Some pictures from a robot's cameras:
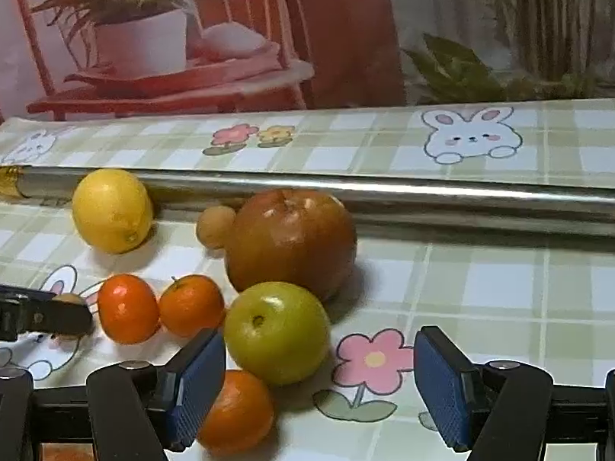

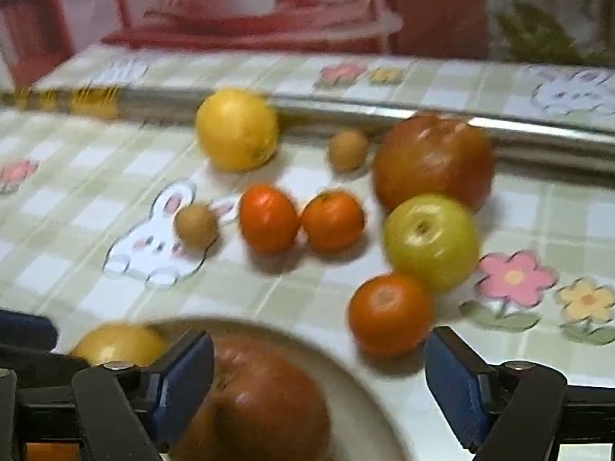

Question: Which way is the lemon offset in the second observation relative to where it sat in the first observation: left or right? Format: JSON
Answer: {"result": "right"}

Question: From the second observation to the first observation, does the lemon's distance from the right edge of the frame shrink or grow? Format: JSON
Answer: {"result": "grow"}

